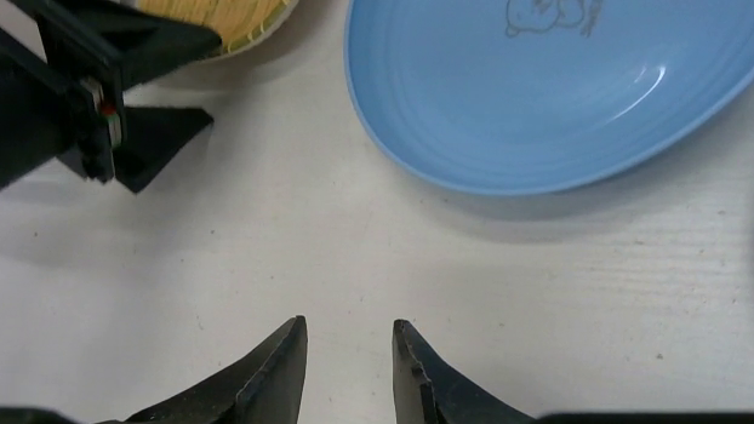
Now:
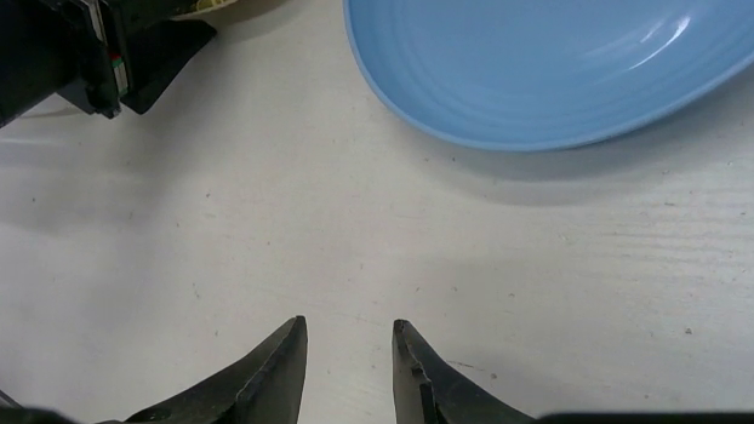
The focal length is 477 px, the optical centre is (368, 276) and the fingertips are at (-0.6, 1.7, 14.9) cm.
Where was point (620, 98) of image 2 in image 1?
[601, 145]
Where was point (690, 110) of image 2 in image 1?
[660, 156]
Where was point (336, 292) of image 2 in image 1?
[337, 324]
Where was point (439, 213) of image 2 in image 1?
[433, 250]
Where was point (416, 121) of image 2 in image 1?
[412, 168]
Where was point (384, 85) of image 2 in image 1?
[382, 134]
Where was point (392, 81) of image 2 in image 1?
[389, 130]
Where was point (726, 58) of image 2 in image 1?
[692, 109]
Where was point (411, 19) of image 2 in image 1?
[406, 73]
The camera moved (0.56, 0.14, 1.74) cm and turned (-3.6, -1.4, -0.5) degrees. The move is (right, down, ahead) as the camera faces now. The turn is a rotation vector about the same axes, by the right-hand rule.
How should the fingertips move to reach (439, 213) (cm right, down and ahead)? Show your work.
Same point in image 1: (433, 250)
Lens distortion: small
Without the rotation = (433, 250) rotated by (3.6, 1.4, 0.5) degrees = (446, 220)
Parallax in x = 446 − 439 = 7 px, too small to triangulate
Depth ≈ 21.7 cm
Right of the camera = (x − centre x) × depth ÷ focal length = (439 − 368) × 21.7 ÷ 477 = 3.2 cm
Down from the camera = (y − centre y) × depth ÷ focal length = (213 − 276) × 21.7 ÷ 477 = -2.9 cm
From the fingertips = (right, down, depth) − fingertips = (3.2, -2.9, 21.7) − (-0.6, 1.7, 14.9) = (3.8, -4.6, 6.8) cm
If I closed now, would that point be between the fingertips? no
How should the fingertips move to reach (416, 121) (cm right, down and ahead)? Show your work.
Same point in image 1: (412, 168)
Lens distortion: small
Without the rotation = (412, 168) rotated by (3.6, 1.4, 0.5) degrees = (426, 136)
Parallax in y = 136 − 121 = 15 px
Pixels from centre = 136 − 276 = -140 px
Depth = (focal length × move down − pixels from centre × move ahead) ÷ parallax = (477 × 0.14 − (-140) × 1.74) ÷ 15 = (66.78 − (-243.6)) ÷ 15 = 310.38 ÷ 15 = 20.7 cm
Right of the camera = (x − centre x) × depth ÷ focal length = (416 − 368) × 20.7 ÷ 477 = 2.1 cm
Down from the camera = (y − centre y) × depth ÷ focal length = (121 − 276) × 20.7 ÷ 477 = -6.7 cm
From the fingertips = (right, down, depth) − fingertips = (2.1, -6.7, 20.7) − (-0.6, 1.7, 14.9) = (2.7, -8.4, 5.8) cm
If I closed now, would that point be between the fingertips? no
